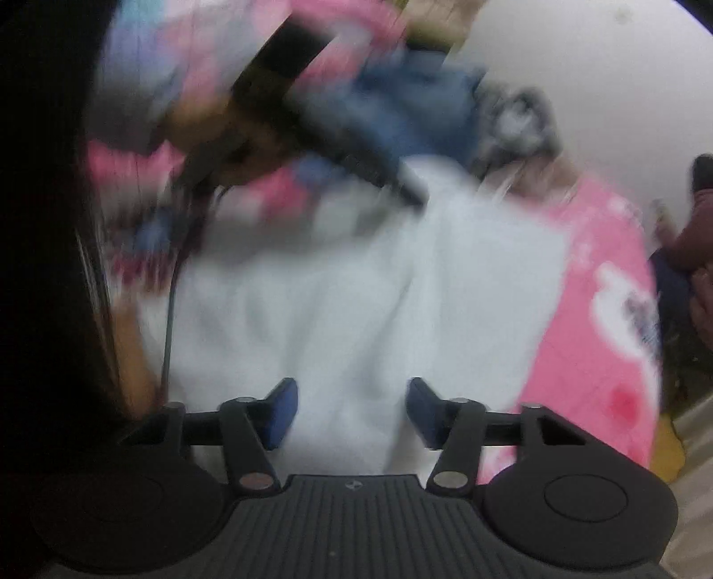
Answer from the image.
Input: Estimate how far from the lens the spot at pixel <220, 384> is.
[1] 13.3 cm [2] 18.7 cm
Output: 2
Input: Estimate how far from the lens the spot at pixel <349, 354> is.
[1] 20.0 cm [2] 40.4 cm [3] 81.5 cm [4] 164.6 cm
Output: 1
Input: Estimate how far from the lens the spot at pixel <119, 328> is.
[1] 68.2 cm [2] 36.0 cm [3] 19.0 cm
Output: 3
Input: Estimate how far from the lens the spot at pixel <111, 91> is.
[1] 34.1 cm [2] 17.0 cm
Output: 2
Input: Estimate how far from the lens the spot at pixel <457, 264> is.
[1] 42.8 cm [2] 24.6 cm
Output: 2
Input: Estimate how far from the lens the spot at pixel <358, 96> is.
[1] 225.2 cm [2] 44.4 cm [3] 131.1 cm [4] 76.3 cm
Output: 2
